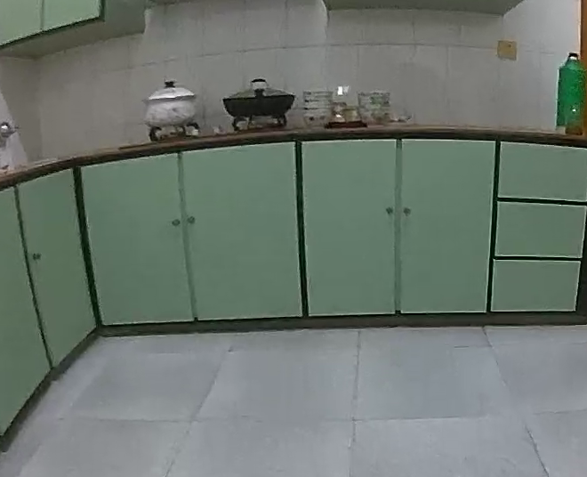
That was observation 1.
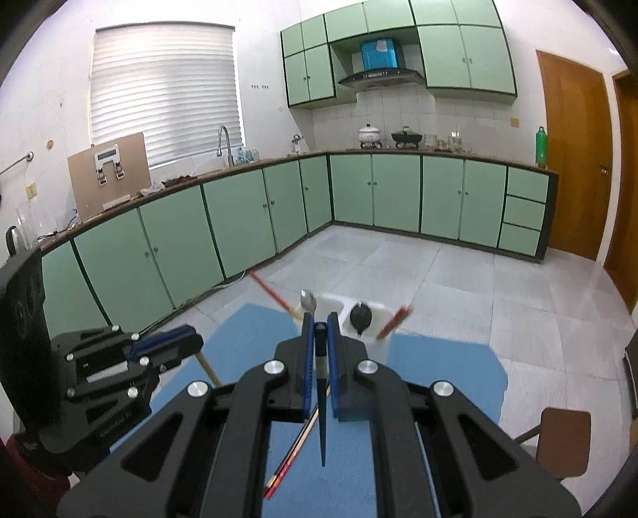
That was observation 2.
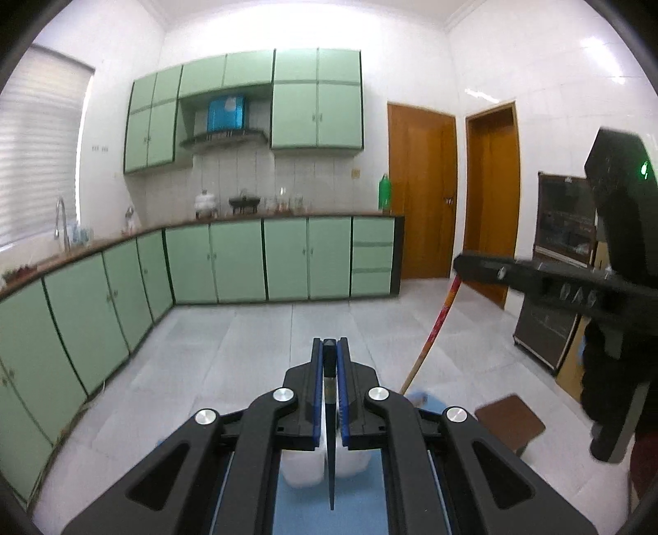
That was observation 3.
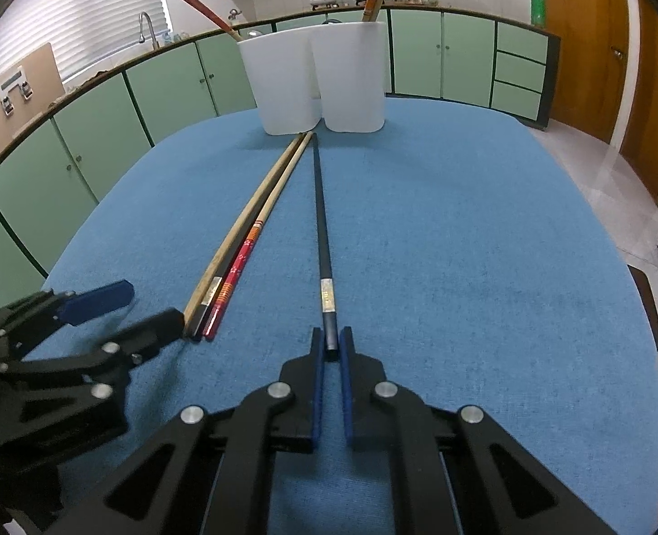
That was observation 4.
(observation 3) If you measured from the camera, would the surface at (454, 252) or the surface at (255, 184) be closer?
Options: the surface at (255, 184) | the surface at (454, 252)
the surface at (255, 184)
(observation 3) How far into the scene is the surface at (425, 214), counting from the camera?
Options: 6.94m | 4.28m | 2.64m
2.64m
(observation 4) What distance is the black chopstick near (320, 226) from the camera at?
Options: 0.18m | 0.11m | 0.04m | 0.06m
0.18m
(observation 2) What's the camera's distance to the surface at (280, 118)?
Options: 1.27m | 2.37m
2.37m
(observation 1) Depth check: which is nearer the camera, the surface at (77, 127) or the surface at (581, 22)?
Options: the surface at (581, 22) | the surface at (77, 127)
the surface at (581, 22)
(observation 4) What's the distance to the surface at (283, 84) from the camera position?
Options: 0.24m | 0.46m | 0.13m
0.24m
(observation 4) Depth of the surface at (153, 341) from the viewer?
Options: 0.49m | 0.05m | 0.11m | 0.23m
0.11m
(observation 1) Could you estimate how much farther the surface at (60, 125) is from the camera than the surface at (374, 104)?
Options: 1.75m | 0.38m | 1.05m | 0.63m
0.63m
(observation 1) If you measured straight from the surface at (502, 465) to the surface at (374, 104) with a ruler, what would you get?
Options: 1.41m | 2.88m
1.41m
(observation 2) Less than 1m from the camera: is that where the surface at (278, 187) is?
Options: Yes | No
No
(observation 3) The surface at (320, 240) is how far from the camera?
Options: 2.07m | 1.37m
2.07m
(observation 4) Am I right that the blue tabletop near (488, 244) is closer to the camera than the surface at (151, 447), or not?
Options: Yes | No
No
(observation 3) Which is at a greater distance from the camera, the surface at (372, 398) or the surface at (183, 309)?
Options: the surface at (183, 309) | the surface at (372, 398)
the surface at (183, 309)
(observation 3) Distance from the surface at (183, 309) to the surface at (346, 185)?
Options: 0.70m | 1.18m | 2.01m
2.01m
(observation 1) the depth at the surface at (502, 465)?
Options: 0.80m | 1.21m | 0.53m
1.21m
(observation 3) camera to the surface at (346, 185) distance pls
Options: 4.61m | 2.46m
2.46m
